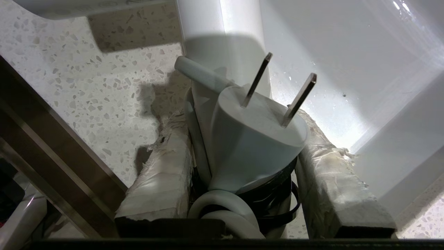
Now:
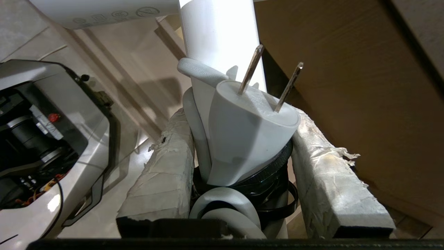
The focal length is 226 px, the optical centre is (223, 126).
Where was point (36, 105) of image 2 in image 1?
out of view
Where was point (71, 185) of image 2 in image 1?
[11, 231]
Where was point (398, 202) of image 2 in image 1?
out of view
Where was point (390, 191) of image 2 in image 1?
out of view
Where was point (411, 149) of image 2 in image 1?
out of view
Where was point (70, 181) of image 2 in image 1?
[10, 227]
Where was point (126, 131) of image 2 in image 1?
hidden
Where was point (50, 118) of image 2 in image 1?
out of view
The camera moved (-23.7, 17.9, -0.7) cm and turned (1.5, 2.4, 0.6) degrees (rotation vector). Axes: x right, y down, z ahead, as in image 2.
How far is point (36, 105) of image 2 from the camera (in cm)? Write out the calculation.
Match in image 1: out of view, so can't triangulate
Depth ≈ 65.4 cm
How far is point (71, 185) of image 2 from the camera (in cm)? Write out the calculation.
Match in image 1: (11, 231)
Lens distortion: small
Corrected for the turn = (11, 231) rotated by (-1.5, -2.4, -0.6) degrees = (-9, 245)
Parallax in x = -9 − 71 = -80 px
Pixels from centre = -9 − 223 = -232 px
Depth = (focal length × move right − pixels from centre × move ahead) / parallax = (226 × (-23.7) − (-232) × (-0.7)) / (-80) = (-5356.2 − 162.4) / (-80) = -5518.6 / (-80) = 69.0 cm
